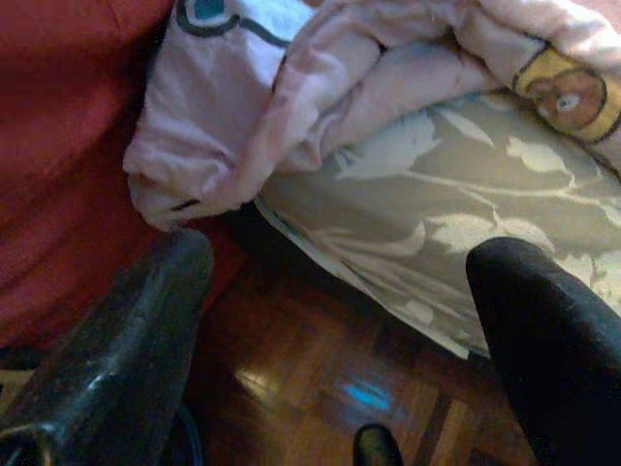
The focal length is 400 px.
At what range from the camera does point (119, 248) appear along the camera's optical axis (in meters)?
0.440

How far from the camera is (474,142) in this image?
0.300 metres

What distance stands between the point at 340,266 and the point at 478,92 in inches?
9.01

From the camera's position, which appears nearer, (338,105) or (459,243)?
(338,105)

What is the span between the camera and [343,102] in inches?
10.89

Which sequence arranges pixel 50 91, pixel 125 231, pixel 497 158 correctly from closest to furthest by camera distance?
pixel 50 91
pixel 497 158
pixel 125 231

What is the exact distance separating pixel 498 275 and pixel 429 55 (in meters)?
0.235

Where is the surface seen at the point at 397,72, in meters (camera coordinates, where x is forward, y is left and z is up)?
(0.279, -0.058, 0.109)

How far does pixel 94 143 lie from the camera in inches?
13.08

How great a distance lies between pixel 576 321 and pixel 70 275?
0.431m

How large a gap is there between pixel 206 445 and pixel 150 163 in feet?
1.639

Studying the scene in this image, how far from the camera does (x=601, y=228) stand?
0.284m

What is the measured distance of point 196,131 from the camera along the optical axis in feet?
1.065

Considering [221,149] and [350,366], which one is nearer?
[221,149]

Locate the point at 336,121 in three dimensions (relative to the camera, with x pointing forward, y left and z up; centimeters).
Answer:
(27.9, -1.5, 7.4)

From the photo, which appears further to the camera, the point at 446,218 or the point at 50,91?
the point at 446,218

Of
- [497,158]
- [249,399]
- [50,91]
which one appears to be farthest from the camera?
[249,399]

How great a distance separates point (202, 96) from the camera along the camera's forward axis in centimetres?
31.9

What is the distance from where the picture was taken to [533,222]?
29.2 cm

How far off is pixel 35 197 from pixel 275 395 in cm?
49.0

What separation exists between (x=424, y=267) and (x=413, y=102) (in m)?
0.141

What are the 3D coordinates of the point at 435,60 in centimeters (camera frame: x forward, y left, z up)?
(27.8, -8.5, 11.7)

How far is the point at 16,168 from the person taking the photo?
0.847ft
